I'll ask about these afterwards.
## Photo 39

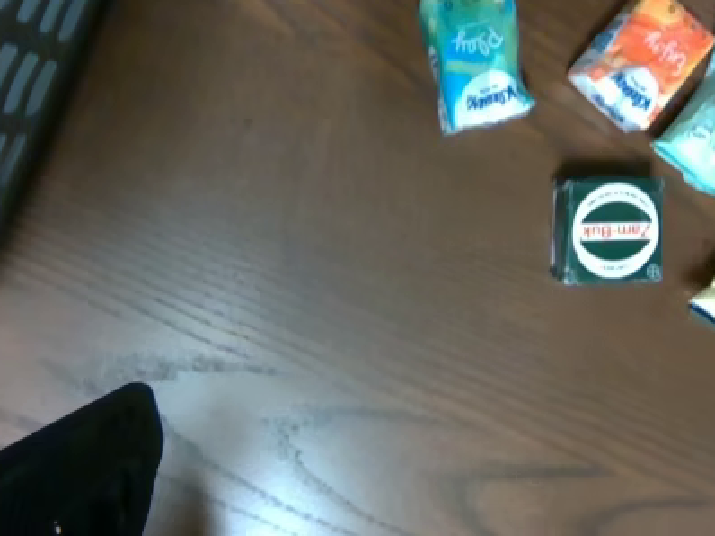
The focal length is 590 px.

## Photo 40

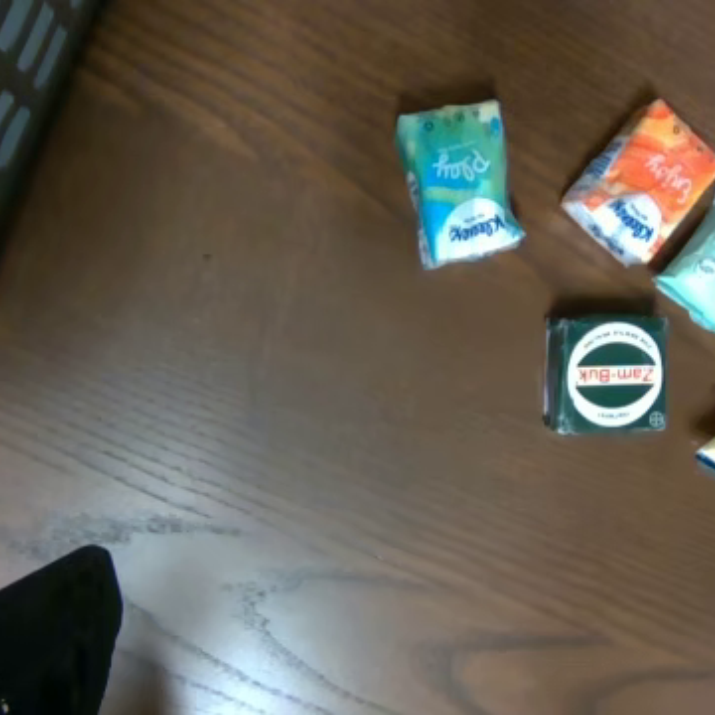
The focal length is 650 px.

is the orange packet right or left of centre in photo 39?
Right.
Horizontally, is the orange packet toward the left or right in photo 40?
Right.
